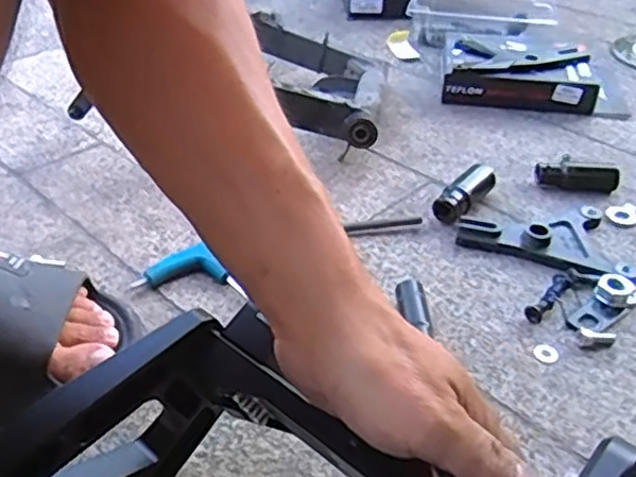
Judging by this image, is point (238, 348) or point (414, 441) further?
point (238, 348)

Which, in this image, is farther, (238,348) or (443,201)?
(443,201)

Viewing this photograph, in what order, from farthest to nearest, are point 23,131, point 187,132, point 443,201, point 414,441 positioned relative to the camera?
point 23,131 > point 443,201 > point 187,132 > point 414,441

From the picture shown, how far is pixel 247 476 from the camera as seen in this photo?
16.97 inches

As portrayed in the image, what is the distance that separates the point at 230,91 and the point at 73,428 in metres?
0.177

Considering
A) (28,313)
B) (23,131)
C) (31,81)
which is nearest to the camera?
(28,313)

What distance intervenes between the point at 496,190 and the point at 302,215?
0.436 meters

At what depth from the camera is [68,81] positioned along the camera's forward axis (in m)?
0.863

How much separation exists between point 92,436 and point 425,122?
556mm

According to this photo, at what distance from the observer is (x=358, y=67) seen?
0.833m

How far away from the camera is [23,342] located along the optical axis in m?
0.446

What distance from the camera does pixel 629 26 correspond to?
1.053 m

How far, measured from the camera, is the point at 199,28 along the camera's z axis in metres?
0.290

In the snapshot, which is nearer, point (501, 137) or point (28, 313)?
point (28, 313)

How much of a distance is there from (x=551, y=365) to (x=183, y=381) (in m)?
0.270

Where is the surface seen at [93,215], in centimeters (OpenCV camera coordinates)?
(-21.0, -2.3, 64.2)

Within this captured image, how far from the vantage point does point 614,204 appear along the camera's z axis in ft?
2.206

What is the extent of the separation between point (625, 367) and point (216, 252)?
0.339 meters

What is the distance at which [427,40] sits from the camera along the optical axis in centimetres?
96.4

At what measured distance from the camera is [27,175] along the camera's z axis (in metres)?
0.690

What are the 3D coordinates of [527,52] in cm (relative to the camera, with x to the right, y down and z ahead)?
(25.6, -22.9, 84.5)

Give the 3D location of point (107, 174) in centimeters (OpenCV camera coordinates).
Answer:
(-21.3, -6.5, 69.1)

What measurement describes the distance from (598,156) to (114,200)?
0.508 meters
